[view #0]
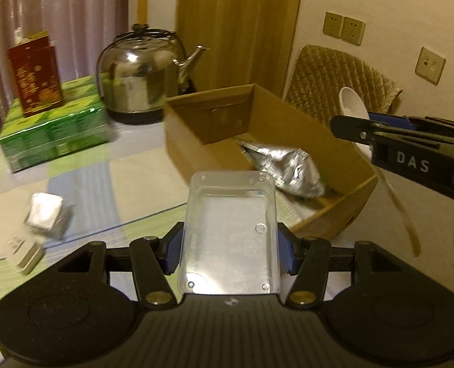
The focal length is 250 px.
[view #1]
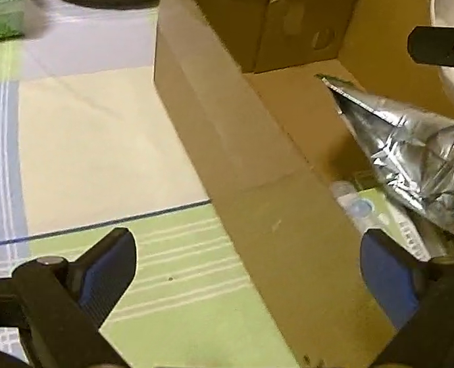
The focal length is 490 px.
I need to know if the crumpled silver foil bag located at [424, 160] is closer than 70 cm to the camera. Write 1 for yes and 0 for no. 1
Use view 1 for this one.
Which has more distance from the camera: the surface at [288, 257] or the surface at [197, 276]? My answer is the surface at [197, 276].
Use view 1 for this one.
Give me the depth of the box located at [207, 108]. It's about 32.2 cm away.
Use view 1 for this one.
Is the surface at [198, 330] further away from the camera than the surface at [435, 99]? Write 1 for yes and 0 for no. 0
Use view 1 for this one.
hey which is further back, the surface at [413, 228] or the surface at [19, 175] The surface at [19, 175] is the farther one.
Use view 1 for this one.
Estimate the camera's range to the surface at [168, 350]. Around 28.4 cm.
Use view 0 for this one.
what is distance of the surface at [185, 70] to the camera Roughly 57.3 cm from the viewpoint.
